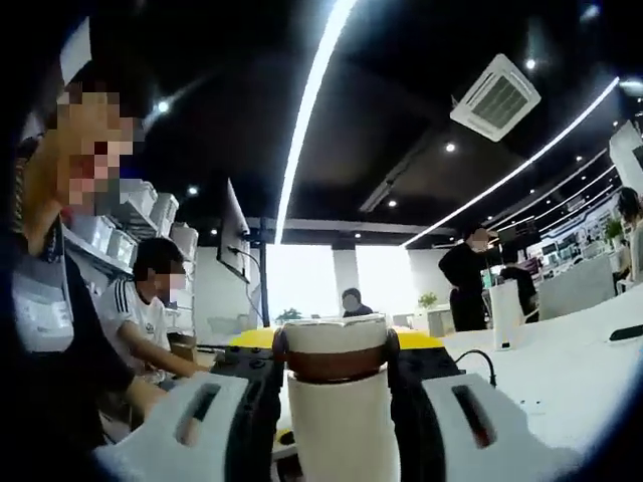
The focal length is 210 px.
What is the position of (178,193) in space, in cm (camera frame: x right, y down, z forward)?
(-262.5, -70.6, 287.6)

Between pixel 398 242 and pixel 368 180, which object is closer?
pixel 368 180

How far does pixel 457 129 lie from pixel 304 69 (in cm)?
203.4

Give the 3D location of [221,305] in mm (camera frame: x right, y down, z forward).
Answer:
(-2125, 1362, 3512)

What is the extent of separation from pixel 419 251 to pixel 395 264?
3.271ft

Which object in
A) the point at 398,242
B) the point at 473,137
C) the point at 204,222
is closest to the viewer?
the point at 473,137

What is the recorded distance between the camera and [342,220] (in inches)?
171.30

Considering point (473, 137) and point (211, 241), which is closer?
point (473, 137)

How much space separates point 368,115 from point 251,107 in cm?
130.2

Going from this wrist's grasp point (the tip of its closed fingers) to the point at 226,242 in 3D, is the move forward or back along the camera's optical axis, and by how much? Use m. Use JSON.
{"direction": "forward", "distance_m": 0.600}

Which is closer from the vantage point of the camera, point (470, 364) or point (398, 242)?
point (470, 364)

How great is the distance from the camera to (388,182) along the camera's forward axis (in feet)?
10.809

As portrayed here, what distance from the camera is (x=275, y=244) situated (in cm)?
436.6

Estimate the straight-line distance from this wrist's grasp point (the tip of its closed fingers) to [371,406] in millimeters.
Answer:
58

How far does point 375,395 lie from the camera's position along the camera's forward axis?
0.082 metres

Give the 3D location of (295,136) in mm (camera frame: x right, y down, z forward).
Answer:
(-360, -971, 1914)

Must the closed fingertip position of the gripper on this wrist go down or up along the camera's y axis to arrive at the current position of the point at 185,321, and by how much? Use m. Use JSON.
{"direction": "down", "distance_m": 1.241}

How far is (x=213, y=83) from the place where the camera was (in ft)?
4.844

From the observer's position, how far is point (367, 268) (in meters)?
5.041

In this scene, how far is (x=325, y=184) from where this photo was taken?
327.9 cm

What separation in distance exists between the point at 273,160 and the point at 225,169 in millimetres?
737

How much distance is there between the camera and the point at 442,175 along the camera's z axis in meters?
3.158

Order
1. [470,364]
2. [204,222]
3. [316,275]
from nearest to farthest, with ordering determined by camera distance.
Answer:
[470,364], [204,222], [316,275]

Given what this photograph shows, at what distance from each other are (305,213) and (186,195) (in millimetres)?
2264

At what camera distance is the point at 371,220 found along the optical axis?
14.736 ft

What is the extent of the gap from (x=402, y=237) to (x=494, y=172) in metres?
2.966

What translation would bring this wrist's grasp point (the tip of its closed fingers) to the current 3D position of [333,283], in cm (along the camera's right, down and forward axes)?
(0.0, 101.3, 443.3)
